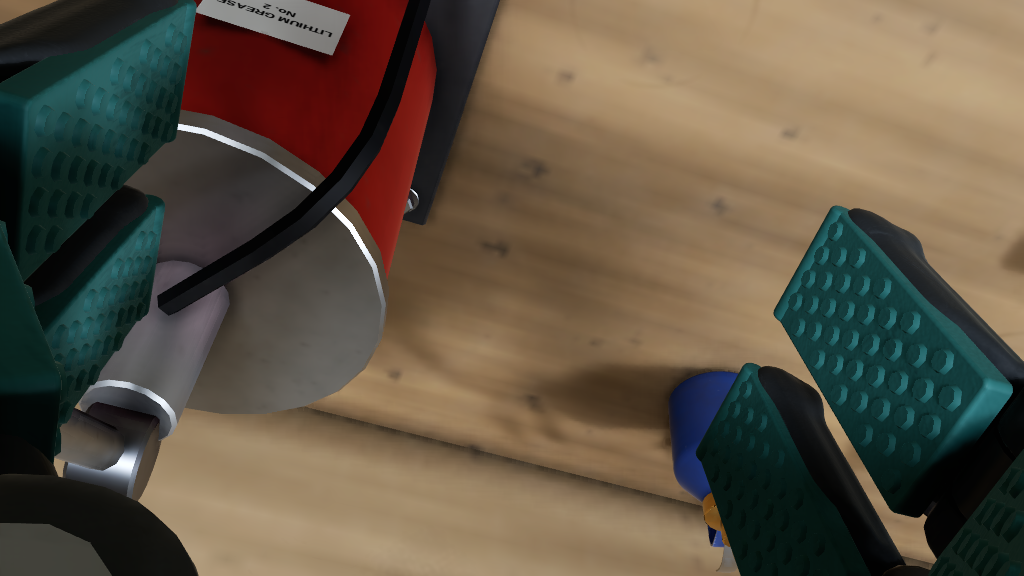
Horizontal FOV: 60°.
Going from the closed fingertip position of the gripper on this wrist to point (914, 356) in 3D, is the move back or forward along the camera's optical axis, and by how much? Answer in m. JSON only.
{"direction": "back", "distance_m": 0.025}

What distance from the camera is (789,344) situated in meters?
0.670

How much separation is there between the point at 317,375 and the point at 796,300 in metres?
0.304

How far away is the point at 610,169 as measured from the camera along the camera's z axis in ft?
1.878

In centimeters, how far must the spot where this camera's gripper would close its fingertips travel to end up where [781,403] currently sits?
5.1

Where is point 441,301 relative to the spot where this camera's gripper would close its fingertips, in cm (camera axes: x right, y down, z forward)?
(-4.9, 1.1, 53.4)

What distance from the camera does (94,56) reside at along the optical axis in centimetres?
8.9

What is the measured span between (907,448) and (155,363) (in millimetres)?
283

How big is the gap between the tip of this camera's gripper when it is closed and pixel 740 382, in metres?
0.048

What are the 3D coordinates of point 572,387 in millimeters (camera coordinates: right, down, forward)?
(49, 81, 719)

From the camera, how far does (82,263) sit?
0.109m

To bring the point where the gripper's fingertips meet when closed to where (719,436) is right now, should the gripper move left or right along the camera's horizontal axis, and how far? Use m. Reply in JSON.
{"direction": "right", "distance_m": 0.039}

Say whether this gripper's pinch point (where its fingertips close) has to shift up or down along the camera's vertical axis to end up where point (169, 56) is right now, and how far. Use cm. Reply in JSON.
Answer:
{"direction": "up", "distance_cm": 2.9}

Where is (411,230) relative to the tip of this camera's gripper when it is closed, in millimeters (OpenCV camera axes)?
(-66, -39, 489)

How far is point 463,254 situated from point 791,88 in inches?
9.70

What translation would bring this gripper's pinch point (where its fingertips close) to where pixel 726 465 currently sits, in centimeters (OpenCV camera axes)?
(3.9, 3.0, 1.4)

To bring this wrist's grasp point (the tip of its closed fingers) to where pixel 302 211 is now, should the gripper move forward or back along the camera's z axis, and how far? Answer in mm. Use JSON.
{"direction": "forward", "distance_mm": 177}

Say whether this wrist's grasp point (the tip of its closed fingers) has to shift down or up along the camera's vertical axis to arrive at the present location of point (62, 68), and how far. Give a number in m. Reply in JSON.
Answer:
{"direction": "up", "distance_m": 0.020}

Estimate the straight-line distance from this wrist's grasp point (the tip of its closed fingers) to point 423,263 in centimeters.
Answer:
51.3

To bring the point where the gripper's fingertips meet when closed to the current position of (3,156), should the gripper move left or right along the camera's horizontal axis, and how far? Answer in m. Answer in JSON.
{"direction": "left", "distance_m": 0.041}
